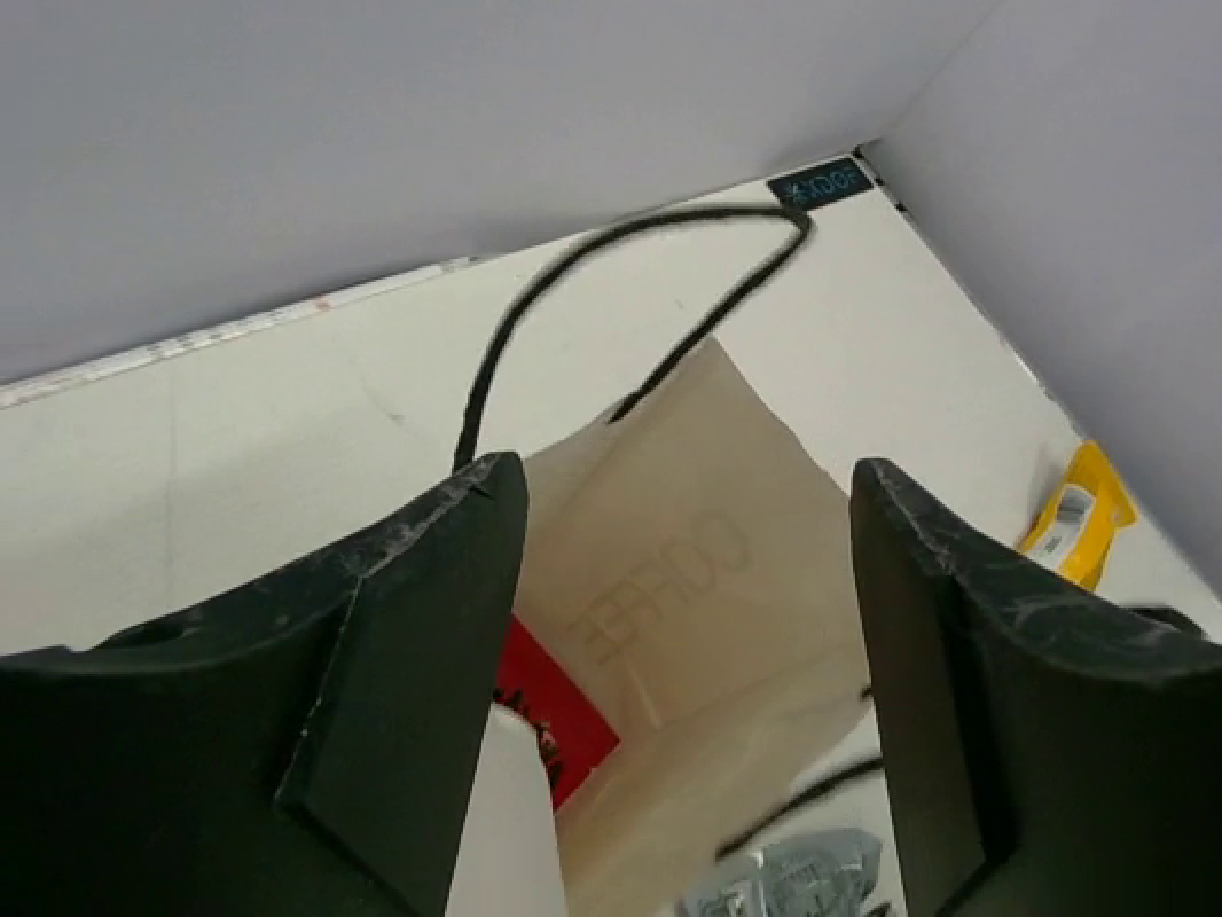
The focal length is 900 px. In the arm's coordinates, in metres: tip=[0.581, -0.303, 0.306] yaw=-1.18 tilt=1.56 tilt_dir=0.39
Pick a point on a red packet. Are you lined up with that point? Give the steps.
Red packet: at (533, 686)
Where the gripper would land if it went straight down: (375, 820)
Gap right in the image ≈ 0.052 m
Gap up in the image ≈ 0.059 m
Image right, in the arm's axes = (cos(yaw), sin(yaw)) = (cos(-1.18), sin(-1.18)) = (0.381, -0.925)
Image up, in the arm's axes = (-sin(yaw), cos(yaw)) = (0.925, 0.381)
Move = gap right × image right + gap up × image up = 0.052 × (0.381, -0.925) + 0.059 × (0.925, 0.381) = (0.074, -0.026) m
Target = tip + move = (0.581, -0.303) + (0.074, -0.026) = (0.655, -0.329) m
Distance to move = √(0.074² + (-0.026)²) = 0.078 m
Lined up (within 0.02 m)? 0.078 ≥ 0.02, so no
